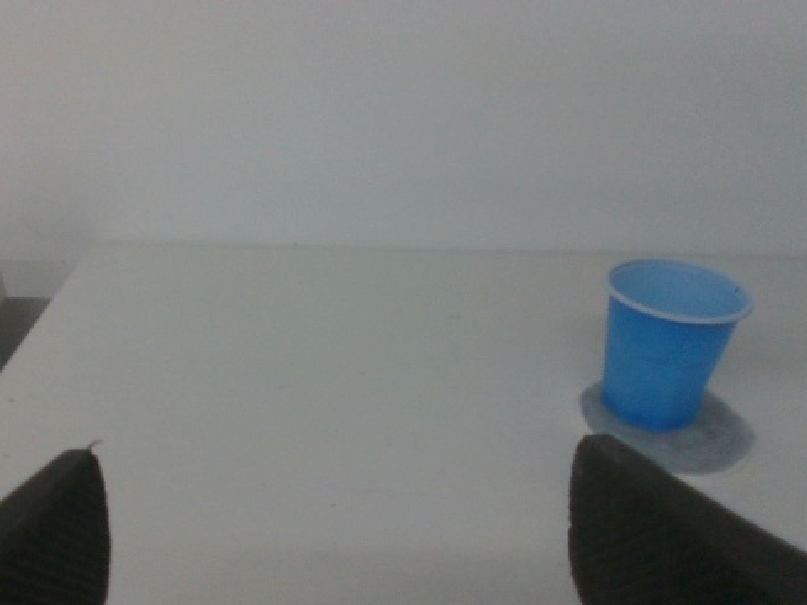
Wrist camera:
Am I, at my fingertips, closer than 10 cm to the cup? Answer yes or no. -> No
